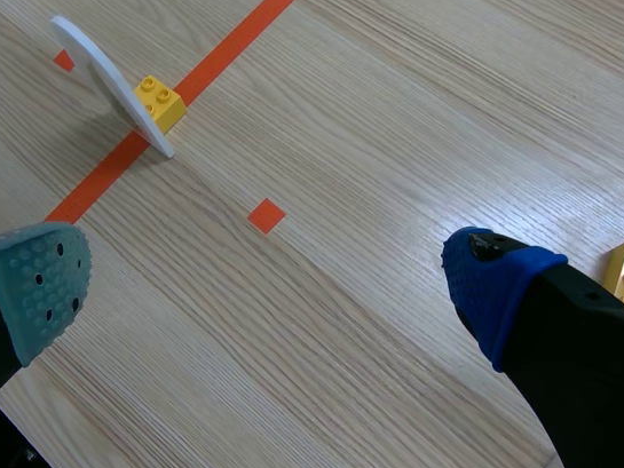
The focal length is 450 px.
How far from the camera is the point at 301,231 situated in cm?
30.9

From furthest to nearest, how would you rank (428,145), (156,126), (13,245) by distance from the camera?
(428,145), (156,126), (13,245)

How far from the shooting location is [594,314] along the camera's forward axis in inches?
2.77

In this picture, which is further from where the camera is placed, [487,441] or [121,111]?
[121,111]

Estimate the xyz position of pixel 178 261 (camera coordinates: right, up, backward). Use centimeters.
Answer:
(-9.2, -1.9, -30.8)

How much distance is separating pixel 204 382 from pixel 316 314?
8.4cm

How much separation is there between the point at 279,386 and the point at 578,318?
0.770 feet

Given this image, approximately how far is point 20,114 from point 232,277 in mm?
220

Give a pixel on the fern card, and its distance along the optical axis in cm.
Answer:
(110, 80), 26.2 cm

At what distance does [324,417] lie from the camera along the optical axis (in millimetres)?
277

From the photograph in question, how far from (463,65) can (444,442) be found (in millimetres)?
264

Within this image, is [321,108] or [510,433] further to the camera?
[321,108]

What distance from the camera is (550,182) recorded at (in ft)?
1.014

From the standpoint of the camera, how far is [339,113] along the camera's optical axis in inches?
13.06

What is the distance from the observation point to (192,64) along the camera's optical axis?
35.0cm

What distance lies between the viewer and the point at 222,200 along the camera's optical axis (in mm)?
318

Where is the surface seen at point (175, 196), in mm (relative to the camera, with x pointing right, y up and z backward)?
(-98, 27, -321)

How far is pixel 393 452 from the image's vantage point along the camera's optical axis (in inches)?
10.64
